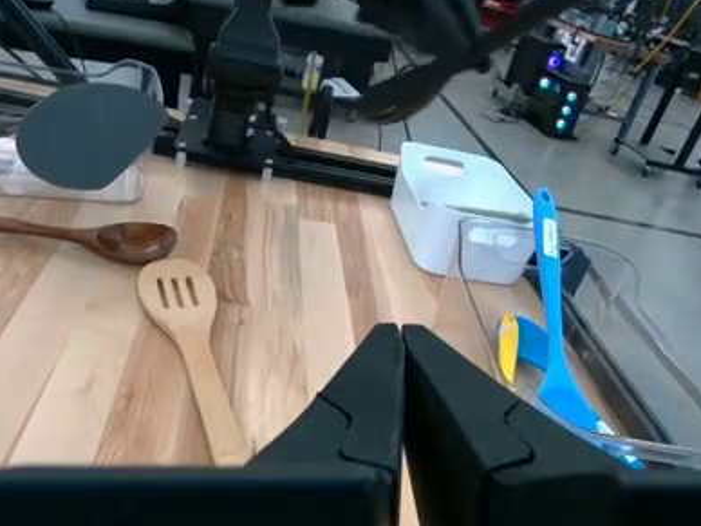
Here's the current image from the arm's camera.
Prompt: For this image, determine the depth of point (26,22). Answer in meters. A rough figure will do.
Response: 0.65 m from the camera.

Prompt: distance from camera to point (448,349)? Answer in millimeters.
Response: Estimated at 89 mm.

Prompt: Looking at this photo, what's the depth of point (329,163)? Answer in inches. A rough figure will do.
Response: Estimated at 32 in.

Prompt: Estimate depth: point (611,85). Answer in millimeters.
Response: Point (611,85) sits about 5070 mm away.

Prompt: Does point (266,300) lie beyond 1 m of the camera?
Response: No.

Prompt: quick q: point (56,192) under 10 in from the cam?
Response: No.

